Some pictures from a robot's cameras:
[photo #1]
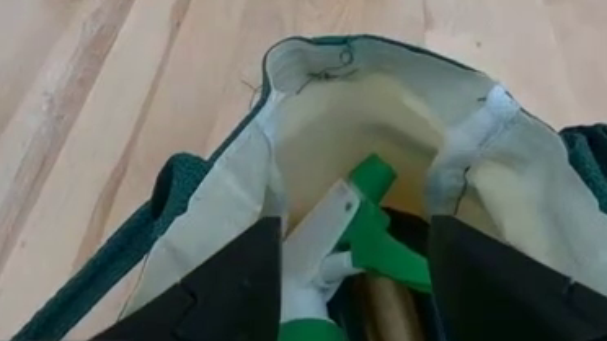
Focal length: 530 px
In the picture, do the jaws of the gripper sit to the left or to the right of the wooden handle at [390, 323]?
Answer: Left
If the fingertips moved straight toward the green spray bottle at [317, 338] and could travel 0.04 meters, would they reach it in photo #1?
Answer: Nope
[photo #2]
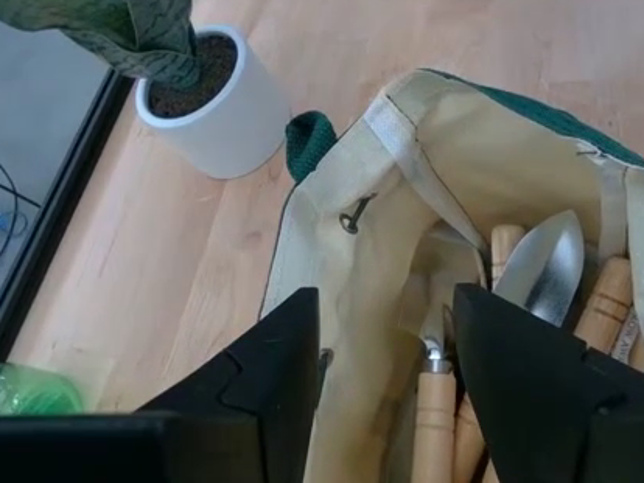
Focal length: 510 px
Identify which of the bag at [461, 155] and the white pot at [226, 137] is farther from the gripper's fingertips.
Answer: The white pot
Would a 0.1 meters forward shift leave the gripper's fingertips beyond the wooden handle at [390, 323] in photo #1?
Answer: Yep
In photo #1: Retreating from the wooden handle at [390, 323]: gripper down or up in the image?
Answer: Up
